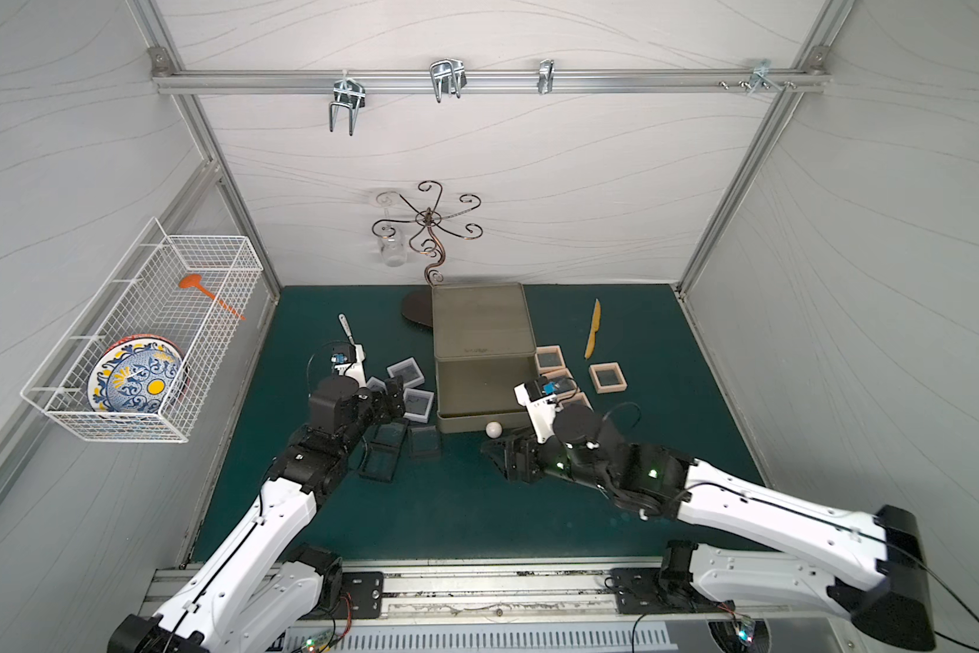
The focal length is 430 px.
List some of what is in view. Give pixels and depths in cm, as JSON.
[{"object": "clear glass cup", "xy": [393, 255], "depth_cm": 105.5}, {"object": "metal spoon", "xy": [343, 318], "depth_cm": 116.0}, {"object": "metal hook", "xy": [761, 76], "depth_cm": 77.9}, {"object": "blue yellow patterned plate", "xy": [143, 374], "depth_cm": 63.9}, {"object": "white wire basket", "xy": [147, 360], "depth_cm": 63.6}, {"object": "metal hook small", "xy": [545, 83], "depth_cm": 79.5}]
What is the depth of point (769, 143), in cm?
91.8
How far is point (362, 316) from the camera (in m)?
1.17
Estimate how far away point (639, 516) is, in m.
0.51
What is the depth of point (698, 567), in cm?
65.0
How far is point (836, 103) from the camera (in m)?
0.79
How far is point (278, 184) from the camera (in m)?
1.01
